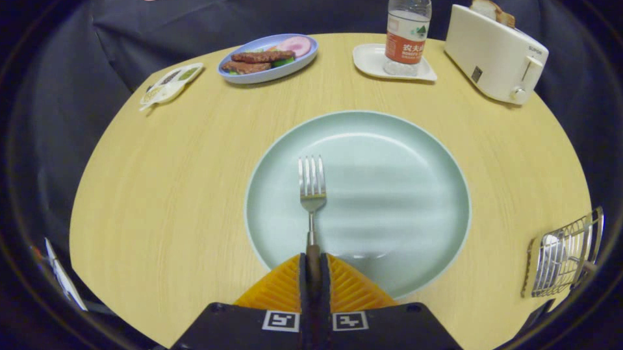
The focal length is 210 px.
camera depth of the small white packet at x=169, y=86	36.3 centimetres
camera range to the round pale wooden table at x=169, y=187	23.6 centimetres
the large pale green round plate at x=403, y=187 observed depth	19.7 centimetres
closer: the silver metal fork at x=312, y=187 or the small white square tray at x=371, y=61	The silver metal fork
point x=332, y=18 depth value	44.5 centimetres
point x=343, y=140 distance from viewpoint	23.3 centimetres
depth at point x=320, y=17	44.3 centimetres
